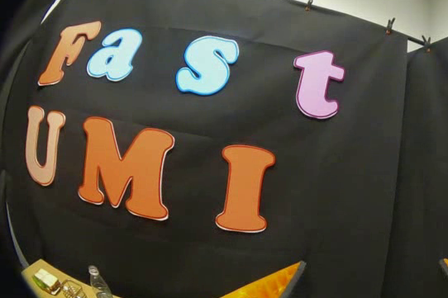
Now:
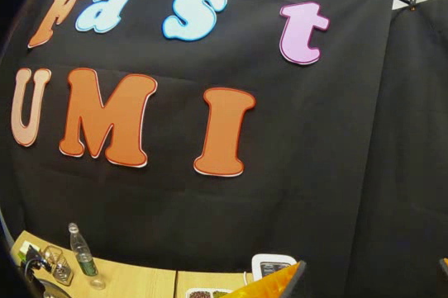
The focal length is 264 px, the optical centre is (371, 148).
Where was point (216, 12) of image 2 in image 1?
[229, 65]
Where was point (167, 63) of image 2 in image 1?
[183, 118]
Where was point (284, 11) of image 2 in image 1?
[298, 62]
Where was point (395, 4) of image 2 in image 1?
[409, 47]
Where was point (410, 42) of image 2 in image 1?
[428, 87]
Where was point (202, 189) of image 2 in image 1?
[225, 243]
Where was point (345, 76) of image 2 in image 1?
[366, 129]
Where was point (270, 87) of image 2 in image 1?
[289, 143]
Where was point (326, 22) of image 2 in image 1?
[341, 72]
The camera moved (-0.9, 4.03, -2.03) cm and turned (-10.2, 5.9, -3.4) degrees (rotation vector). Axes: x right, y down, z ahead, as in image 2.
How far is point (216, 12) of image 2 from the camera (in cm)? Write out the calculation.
Same point in image 1: (229, 65)
Lens distortion: too large to triangulate
Estimated depth ≈ 57.4 cm
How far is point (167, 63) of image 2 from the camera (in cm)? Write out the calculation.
Same point in image 1: (183, 118)
Lens distortion: too large to triangulate
Estimated depth ≈ 52.3 cm
